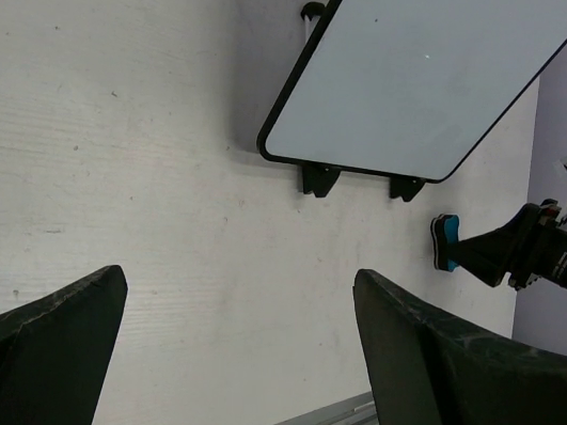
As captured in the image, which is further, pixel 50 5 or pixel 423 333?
pixel 50 5

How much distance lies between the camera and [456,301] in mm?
625

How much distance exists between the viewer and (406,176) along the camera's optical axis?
1.517 feet

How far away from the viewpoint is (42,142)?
0.776ft

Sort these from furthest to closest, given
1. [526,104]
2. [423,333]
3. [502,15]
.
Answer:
[526,104], [502,15], [423,333]

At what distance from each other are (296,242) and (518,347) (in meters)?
0.307

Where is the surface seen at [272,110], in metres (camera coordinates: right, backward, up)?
(-0.008, -0.300, 0.072)

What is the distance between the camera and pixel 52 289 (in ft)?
0.800

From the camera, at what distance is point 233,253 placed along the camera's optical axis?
0.338m

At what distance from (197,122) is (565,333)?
0.792 meters

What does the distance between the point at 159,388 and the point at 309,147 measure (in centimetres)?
21.8

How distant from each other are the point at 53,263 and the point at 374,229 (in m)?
0.330

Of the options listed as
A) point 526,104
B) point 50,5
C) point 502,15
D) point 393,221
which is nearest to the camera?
point 50,5

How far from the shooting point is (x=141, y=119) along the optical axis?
27.8 centimetres

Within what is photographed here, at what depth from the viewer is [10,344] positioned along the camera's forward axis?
0.078m

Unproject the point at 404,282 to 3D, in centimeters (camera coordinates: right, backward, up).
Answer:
(14.7, -52.2, -8.6)

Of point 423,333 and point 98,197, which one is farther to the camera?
point 98,197

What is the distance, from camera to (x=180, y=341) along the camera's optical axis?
1.013 feet

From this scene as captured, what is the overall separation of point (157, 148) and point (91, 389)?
198 millimetres

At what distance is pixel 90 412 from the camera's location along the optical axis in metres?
0.116

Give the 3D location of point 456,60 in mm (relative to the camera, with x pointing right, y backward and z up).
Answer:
(145, -368, 128)

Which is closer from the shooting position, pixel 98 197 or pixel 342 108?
pixel 98 197

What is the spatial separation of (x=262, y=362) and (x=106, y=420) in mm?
140
